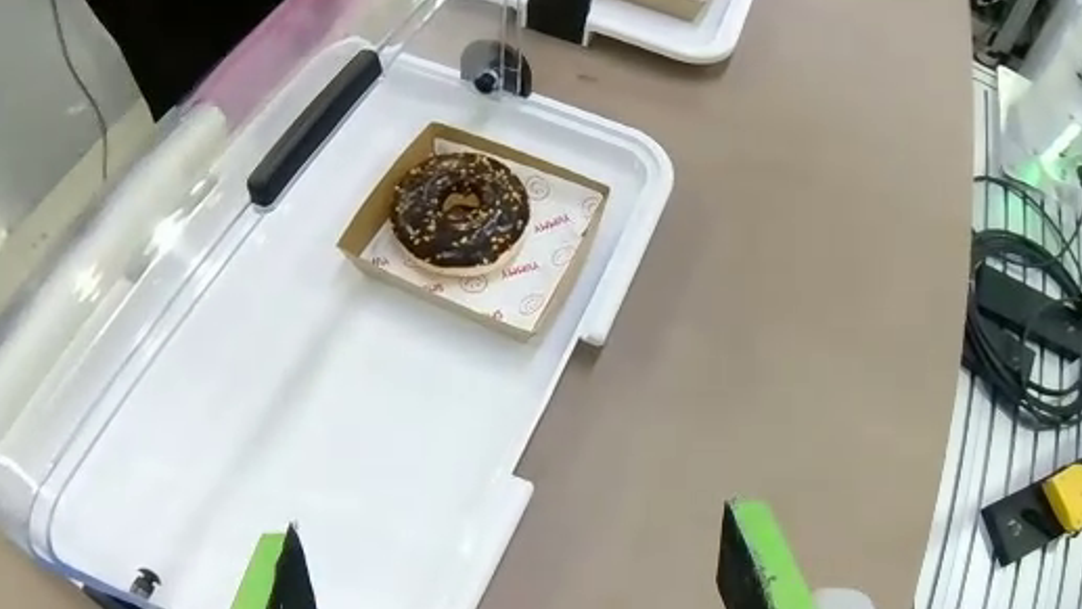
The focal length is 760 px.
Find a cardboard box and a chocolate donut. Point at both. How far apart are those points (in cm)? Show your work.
Cardboard box: pixel (520, 296), depth ≈ 49.5 cm
Chocolate donut: pixel (459, 206), depth ≈ 50.4 cm
Offset in the image plane ≈ 7.2 cm
Depth offset = 50.4 - 49.5 = 0.9 cm
Straight-line distance = sqrt(offset in the image plane^2 + depth offset^2) = sqrt(7.2^2 + 0.9^2) = 7.3 cm
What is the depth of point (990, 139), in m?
0.823
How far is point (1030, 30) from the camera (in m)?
2.013
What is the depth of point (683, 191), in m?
0.557
